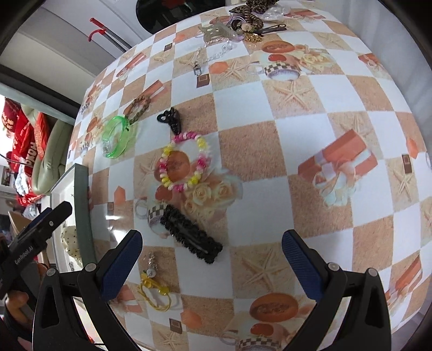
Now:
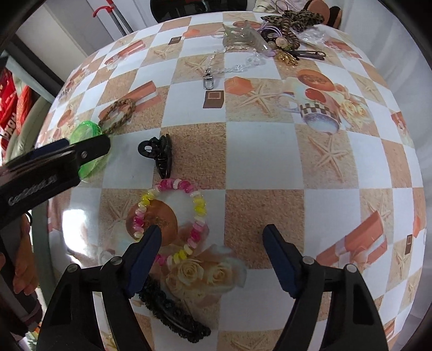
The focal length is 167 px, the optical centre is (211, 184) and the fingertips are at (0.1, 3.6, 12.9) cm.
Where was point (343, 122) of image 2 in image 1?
[303, 70]
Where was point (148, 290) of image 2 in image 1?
[171, 218]
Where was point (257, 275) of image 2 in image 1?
[251, 186]
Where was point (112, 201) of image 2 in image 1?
[143, 162]
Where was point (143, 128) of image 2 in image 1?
[159, 111]
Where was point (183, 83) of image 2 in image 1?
[181, 76]
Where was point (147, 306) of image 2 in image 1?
[172, 233]
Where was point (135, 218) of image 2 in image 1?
[160, 164]
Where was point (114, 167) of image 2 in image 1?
[142, 139]
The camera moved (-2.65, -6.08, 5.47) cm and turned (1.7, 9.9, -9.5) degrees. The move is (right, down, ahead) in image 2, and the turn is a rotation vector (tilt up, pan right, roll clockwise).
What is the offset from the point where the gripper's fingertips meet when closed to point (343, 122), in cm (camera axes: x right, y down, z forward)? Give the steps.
Same point in image 1: (303, 70)
Lens distortion: large, but it has little effect on this depth
With the camera's turn undone = (303, 70) rotated by (-1.7, -9.9, 9.5) degrees = (282, 99)
Parallax in x = 282 - 343 = -61 px
Pixels from centre = 282 - 211 = 71 px
Depth = (focal length * move right - pixels from centre * move ahead) / parallax = (167 * (-2.65) - 71 * 5.47) / (-61) = (-442.55 - 388.37) / (-61) = -830.92 / (-61) = 13.6 cm
Right of the camera: about 15.1 cm
Down from the camera: about -7.1 cm
Offset = (right, down, depth) - fingertips = (15.1, -7.1, 13.6) - (0.1, 3.6, 12.9) = (15.0, -10.7, 0.7) cm
Would closing now pinch that exact spot? no
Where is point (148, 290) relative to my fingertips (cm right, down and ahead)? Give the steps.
Same point in image 1: (171, 218)
Lens distortion: too large to triangulate
Estimated depth: about 11.6 cm
Right of the camera: about -5.5 cm
Down from the camera: about 9.2 cm
Offset = (right, down, depth) - fingertips = (-5.5, 9.2, 11.6) - (0.1, 3.6, 12.9) = (-5.6, 5.6, -1.3) cm
Would closing now pinch that exact spot? no
